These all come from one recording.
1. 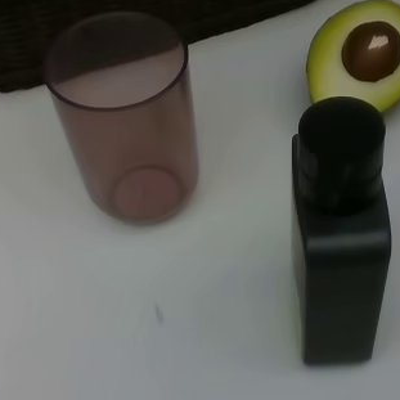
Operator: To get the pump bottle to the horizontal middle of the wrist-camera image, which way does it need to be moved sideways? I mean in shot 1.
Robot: left
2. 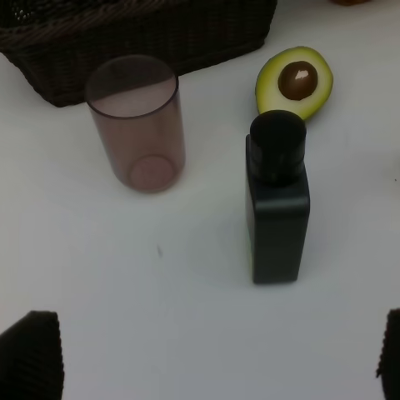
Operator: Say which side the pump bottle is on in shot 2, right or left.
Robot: right
